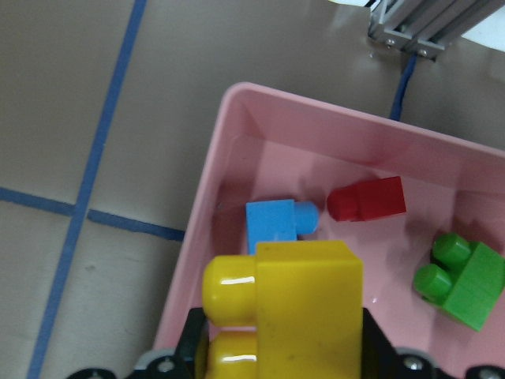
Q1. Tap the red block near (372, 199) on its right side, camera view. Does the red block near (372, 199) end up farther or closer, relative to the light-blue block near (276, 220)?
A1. closer

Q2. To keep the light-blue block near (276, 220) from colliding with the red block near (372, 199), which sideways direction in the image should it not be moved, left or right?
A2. right

